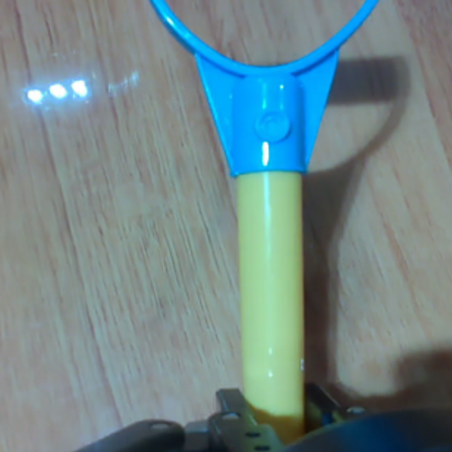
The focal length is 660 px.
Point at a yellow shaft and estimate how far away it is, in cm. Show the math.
Pixel: (267, 190)
Edges: (240, 308), (302, 306)
Apparent size = √((302 - 240)² + (308 - 306)²) = 62 px
Physical size ≈ 1.6 cm
Distance from the camera = focal length · physical size / apparent size = 660 · 1.6 / 62 = 17.0 cm
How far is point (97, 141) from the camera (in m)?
0.33
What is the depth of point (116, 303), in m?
0.31
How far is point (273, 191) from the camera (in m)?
0.17
